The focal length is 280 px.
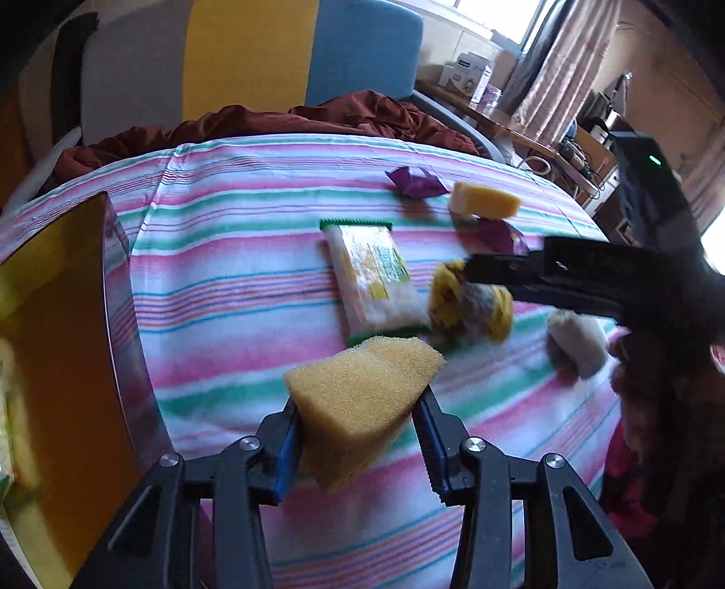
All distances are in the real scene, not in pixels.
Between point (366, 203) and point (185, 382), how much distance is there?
0.743 ft

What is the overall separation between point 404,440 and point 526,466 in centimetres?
9.3

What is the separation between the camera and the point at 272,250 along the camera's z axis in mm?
202

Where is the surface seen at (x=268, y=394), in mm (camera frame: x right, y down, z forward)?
(-51, 43, 145)

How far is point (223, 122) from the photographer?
0.941 ft

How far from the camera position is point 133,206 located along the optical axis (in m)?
0.194

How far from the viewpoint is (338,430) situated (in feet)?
0.268

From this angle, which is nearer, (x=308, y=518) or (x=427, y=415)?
(x=427, y=415)

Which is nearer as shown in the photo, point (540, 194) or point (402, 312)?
point (402, 312)

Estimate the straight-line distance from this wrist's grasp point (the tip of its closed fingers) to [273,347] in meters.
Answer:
0.063

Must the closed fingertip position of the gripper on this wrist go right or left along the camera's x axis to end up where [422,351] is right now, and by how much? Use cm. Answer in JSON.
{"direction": "right", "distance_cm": 2.7}

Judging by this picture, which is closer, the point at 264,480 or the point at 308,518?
the point at 264,480

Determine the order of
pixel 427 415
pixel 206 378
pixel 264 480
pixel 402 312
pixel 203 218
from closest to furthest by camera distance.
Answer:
1. pixel 264 480
2. pixel 427 415
3. pixel 206 378
4. pixel 402 312
5. pixel 203 218

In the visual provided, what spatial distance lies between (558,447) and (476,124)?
101.4 cm

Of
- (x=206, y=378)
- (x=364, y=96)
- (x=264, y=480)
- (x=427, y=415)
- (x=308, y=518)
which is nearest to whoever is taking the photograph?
(x=264, y=480)

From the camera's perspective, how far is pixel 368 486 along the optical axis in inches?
5.07

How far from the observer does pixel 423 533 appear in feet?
0.387

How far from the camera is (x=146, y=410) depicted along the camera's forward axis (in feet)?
0.398

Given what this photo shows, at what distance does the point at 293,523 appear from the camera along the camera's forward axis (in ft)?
0.359

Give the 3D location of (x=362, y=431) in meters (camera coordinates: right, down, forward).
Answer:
(0.001, 0.036, 0.082)

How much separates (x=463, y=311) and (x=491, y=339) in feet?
0.099

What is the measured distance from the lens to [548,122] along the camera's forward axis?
3.387 feet

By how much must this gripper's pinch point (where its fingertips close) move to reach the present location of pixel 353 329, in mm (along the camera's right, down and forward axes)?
(-4, -27, 40)

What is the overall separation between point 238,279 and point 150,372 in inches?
3.50

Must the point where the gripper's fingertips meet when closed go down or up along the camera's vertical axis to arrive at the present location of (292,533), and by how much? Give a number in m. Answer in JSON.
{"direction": "down", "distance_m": 0.075}

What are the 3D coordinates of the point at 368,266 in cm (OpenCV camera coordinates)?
(0.6, -3.5, 19.0)

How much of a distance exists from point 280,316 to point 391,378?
0.328ft
